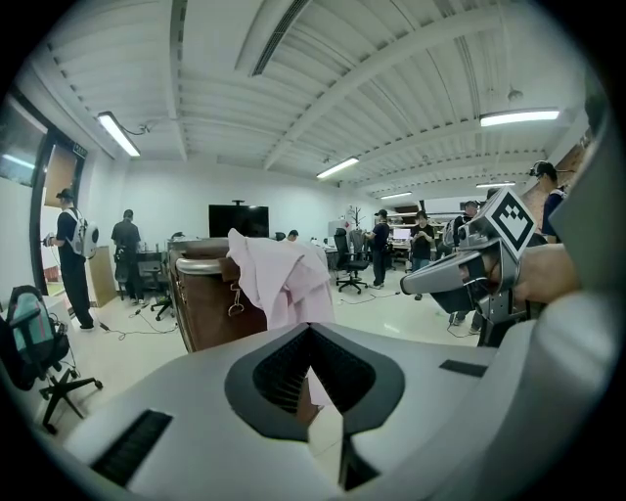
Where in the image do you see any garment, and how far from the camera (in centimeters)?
(279, 279), 21 cm
